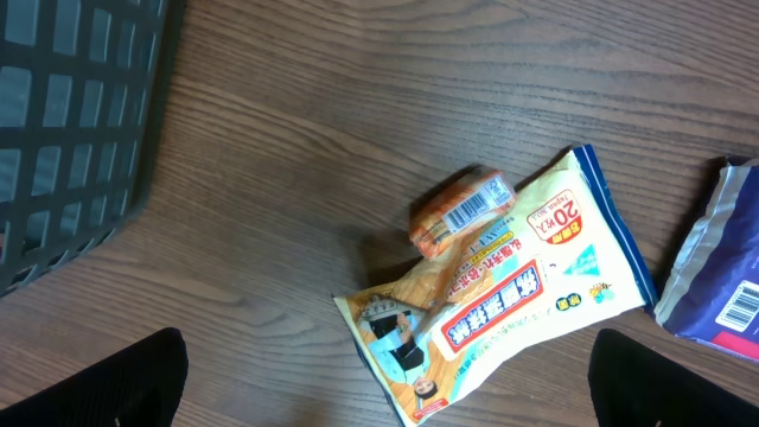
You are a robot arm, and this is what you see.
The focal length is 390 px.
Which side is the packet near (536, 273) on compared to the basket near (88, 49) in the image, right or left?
right

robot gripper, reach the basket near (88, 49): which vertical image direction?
up

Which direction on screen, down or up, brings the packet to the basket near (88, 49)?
up

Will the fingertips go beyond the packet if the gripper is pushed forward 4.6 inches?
no

